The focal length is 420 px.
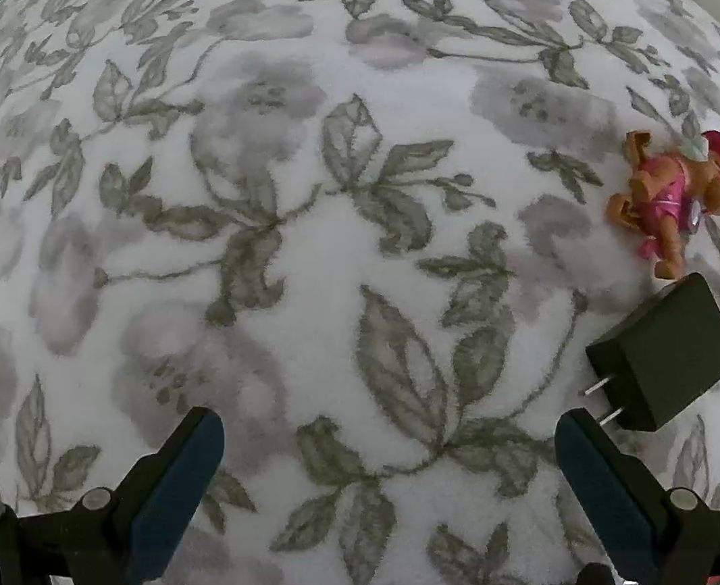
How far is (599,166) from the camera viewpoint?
0.532 feet

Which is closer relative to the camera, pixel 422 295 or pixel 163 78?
pixel 422 295

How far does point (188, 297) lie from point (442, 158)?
11.5cm

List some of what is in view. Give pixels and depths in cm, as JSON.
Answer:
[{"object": "adapter", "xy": [662, 363], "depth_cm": 11.3}]

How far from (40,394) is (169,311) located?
7.9 cm

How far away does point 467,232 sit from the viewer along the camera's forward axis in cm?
15.3

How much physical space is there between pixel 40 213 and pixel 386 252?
6.95 inches

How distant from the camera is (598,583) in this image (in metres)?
0.104

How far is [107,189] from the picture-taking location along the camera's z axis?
0.165 meters

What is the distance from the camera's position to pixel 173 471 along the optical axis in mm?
81

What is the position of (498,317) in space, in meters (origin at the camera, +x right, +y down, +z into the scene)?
(0.050, 0.009, 0.145)

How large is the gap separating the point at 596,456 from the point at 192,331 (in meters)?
0.137

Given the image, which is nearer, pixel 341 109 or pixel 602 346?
pixel 602 346

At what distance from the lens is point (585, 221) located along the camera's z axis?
15.5 cm

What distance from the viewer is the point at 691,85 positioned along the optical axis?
7.11 inches

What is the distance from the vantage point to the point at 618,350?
11.9cm

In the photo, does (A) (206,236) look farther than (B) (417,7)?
No

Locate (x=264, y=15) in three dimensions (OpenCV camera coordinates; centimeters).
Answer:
(-5.7, -15.7, 19.4)
